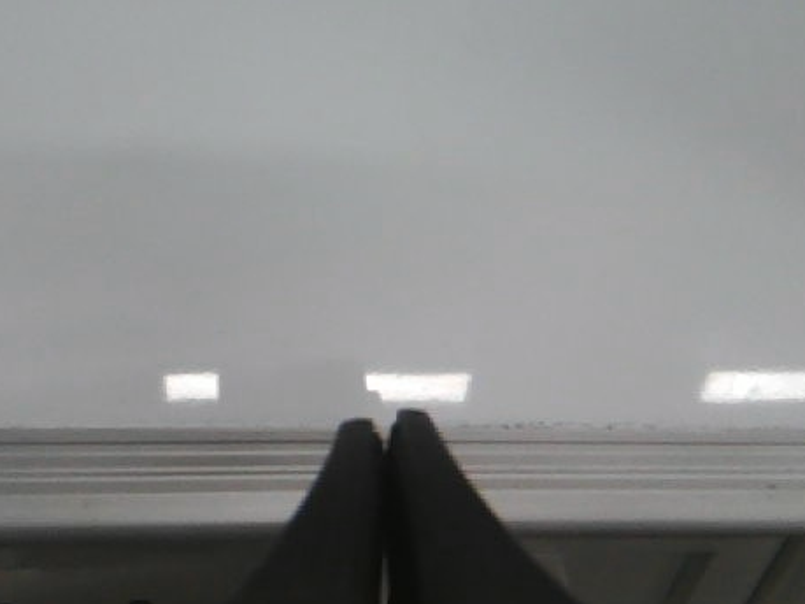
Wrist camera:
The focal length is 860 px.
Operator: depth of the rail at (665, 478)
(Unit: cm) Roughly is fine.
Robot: 19 cm
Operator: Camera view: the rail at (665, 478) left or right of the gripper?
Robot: right
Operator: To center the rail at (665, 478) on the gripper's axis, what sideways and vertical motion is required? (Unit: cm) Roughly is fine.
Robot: right by 6 cm, down by 4 cm
